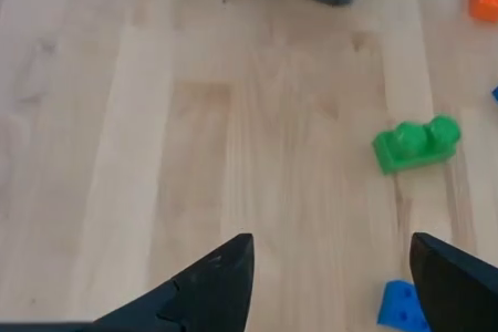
left or right from the gripper to the blue block located at column 402, row 307 = right
fingers to the blue block located at column 402, row 307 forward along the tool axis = 0.111 m
